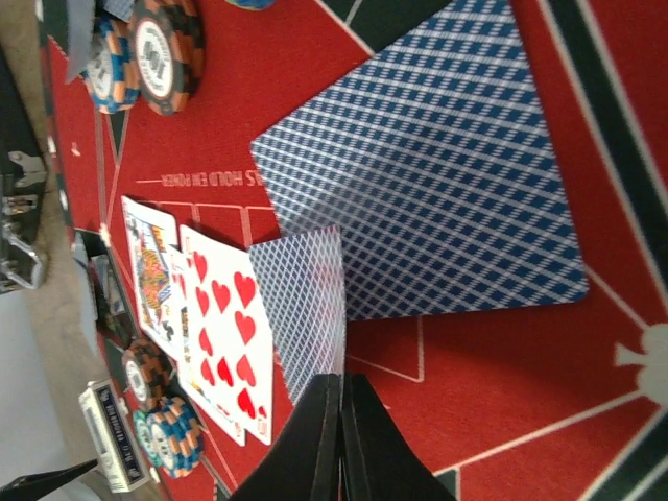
<question>What is the depth value of pixel <264, 28>?</question>
<answer>approximately 12.1 centimeters</answer>
<question>Out of pixel <235, 204> and pixel <333, 412>, which is closer in?</question>
<answer>pixel <333, 412></answer>
<question>Estimate how far from the lens pixel <498, 82> is.</question>
<answer>approximately 7.8 centimeters</answer>
<question>From where this photo was taken, how far away is pixel <231, 367>?</question>
<answer>approximately 18.1 centimeters</answer>
